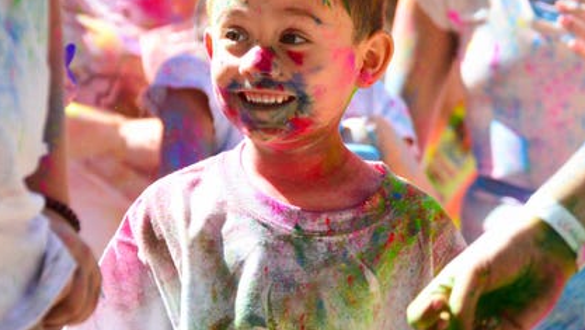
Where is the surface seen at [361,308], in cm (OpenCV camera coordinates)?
(11, 23, 296)

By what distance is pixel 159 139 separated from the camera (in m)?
4.61

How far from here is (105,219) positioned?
4.86m

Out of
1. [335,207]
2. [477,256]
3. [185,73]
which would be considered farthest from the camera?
[185,73]

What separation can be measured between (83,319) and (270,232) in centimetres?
40

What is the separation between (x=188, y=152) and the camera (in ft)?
14.3

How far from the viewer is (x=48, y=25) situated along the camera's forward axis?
2.71 m

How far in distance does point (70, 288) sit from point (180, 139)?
1.81 m

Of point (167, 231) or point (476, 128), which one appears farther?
point (476, 128)

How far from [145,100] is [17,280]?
6.83 feet

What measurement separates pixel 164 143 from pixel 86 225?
516 millimetres

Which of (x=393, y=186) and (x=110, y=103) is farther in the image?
(x=110, y=103)

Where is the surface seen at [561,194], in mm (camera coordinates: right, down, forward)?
(392, 43, 2614)

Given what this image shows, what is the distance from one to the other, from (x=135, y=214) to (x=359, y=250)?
39 cm

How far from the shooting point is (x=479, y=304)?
2527 mm

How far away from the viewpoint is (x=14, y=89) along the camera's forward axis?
2.49 metres

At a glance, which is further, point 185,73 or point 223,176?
point 185,73

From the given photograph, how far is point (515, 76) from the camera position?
4.63 m

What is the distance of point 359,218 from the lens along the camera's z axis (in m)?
2.99

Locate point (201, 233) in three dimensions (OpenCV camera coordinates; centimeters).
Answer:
(-15, 11, 297)

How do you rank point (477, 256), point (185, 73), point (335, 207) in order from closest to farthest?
point (477, 256) → point (335, 207) → point (185, 73)

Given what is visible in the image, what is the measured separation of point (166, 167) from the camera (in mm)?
4530

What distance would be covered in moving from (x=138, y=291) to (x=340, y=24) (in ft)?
1.84
